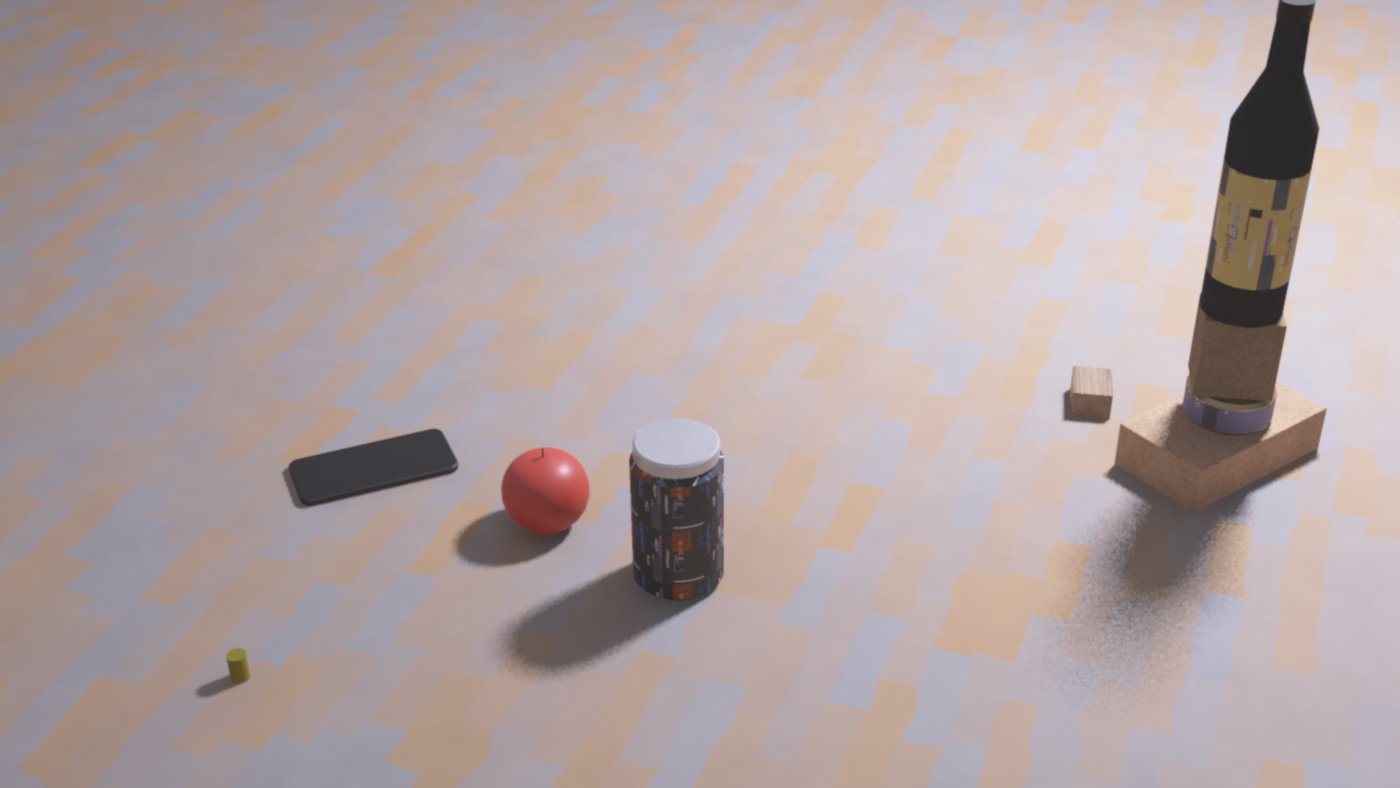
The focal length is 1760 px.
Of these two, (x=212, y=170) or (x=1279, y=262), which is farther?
(x=212, y=170)

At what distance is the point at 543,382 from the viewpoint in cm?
186.4

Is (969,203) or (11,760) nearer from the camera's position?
(11,760)

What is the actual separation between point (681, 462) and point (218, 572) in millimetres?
449

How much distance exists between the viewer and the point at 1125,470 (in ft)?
5.64

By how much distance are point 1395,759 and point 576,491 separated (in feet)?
2.38

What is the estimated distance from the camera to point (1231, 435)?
5.528ft

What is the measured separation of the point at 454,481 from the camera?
5.625 feet

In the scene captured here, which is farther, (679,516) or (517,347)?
(517,347)

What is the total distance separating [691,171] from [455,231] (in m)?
0.33

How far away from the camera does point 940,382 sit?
185.8cm

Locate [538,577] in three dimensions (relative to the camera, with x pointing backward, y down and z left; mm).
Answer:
(-1589, 165, 146)

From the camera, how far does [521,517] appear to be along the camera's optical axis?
1.61m

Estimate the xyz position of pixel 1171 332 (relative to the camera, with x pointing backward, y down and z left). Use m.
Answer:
(-1.941, -0.068, -0.519)

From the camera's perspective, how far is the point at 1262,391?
166.5 centimetres

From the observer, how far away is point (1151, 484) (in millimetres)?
1696

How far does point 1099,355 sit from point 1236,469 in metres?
0.27
